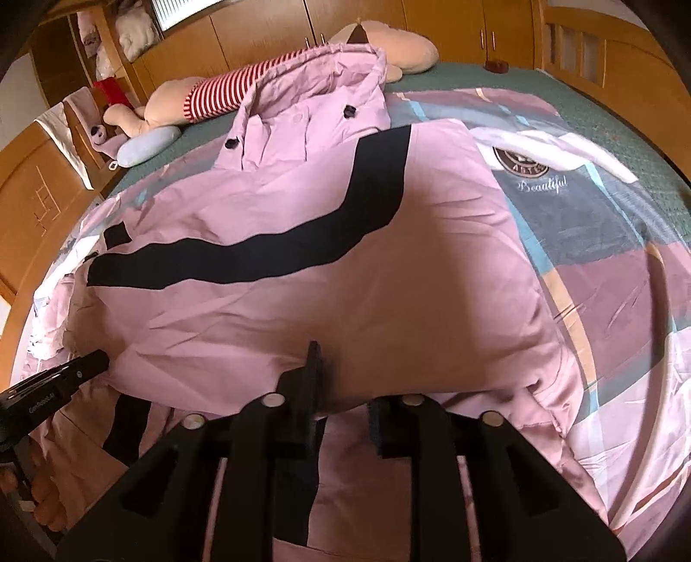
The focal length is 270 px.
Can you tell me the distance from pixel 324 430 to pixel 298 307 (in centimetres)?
7.3

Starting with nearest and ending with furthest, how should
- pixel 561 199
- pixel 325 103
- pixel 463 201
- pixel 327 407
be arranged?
pixel 327 407 → pixel 463 201 → pixel 561 199 → pixel 325 103

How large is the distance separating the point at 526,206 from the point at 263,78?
0.424 m

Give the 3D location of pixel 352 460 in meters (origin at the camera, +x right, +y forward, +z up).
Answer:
(0.005, 0.113, -0.090)

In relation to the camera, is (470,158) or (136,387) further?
(470,158)

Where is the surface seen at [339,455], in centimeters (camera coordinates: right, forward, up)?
(-0.1, 11.6, -8.9)

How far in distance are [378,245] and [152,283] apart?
0.189 metres

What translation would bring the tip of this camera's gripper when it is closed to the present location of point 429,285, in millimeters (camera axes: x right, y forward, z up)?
(46, 9, 35)

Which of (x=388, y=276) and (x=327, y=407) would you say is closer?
(x=327, y=407)

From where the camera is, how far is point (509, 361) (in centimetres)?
10.6

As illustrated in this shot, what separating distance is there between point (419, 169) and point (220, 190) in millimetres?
245

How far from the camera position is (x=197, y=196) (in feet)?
1.005

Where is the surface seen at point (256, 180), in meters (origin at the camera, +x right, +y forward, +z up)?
(-0.104, 0.296, 0.123)

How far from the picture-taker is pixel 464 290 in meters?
0.132

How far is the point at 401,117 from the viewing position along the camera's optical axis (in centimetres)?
39.1

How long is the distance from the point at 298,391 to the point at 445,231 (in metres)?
0.128

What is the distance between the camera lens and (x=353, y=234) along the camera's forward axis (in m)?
0.178

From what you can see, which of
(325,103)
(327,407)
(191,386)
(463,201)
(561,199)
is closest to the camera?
(327,407)

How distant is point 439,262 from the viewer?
0.477 feet

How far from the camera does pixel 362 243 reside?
0.171 metres

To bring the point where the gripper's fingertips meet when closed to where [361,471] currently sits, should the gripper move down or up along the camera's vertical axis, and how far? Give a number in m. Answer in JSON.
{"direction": "down", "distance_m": 0.057}

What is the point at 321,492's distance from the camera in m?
0.105

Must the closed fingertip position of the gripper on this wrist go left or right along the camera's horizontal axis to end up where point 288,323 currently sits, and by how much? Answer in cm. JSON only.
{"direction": "left", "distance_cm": 3.2}

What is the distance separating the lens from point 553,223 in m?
0.205

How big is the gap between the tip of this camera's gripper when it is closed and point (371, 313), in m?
0.026

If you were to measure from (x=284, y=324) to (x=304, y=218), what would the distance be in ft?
0.295

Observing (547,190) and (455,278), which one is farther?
(547,190)
